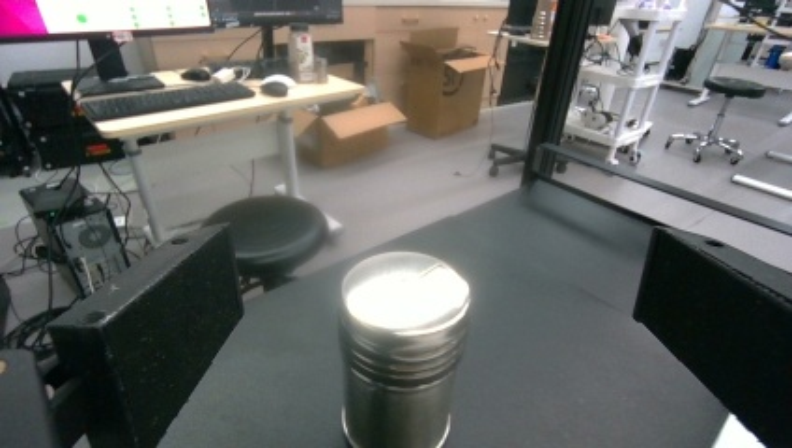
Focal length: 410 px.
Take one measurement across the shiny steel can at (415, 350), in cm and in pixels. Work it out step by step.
Real size ≈ 3.6 cm
Opposite edges: (342, 350), (462, 350)
Size in pixels = 462 − 342 = 120 px
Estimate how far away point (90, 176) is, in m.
2.158
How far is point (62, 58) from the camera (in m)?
2.297
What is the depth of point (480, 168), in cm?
243.4
